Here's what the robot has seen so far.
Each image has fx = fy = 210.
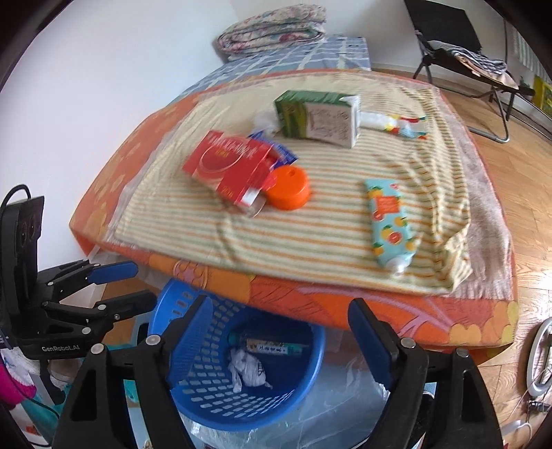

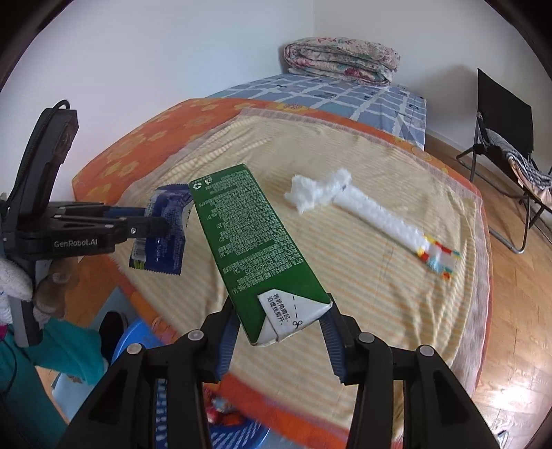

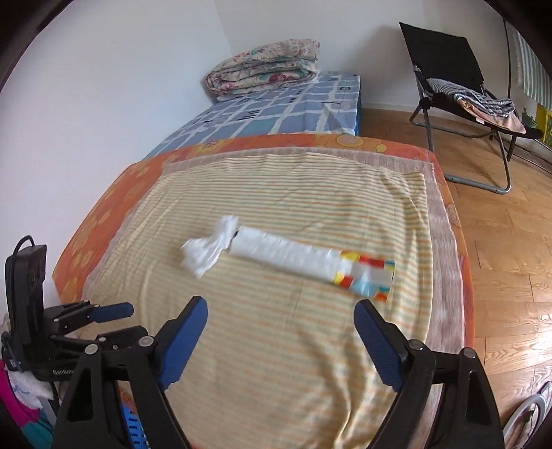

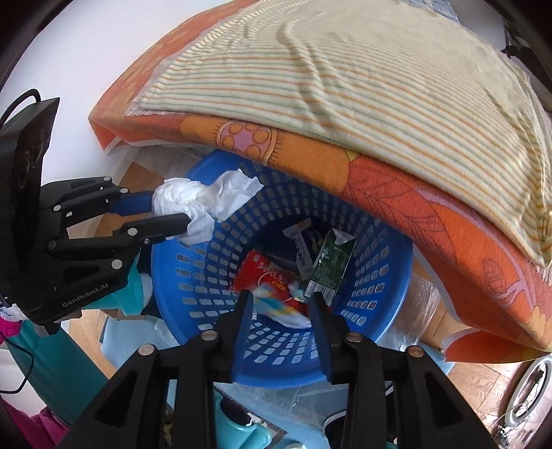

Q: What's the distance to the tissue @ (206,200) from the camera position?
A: I'd say 5.8 inches.
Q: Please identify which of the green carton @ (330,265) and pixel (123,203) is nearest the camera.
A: Pixel (123,203), I think.
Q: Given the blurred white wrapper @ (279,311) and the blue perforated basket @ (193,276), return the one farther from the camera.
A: Farther: the blurred white wrapper
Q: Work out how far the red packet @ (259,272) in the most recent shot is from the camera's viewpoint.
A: Roughly 13.3 inches.
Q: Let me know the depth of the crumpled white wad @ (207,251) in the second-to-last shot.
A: Roughly 10.0 inches.
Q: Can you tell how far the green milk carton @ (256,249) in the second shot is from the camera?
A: Close to 4.1 inches.
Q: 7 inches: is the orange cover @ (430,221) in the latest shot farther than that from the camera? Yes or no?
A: no
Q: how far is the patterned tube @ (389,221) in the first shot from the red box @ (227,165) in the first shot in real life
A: 7.4 inches or so.
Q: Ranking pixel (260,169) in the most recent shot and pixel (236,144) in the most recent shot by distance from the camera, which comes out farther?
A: That's pixel (260,169) in the most recent shot.
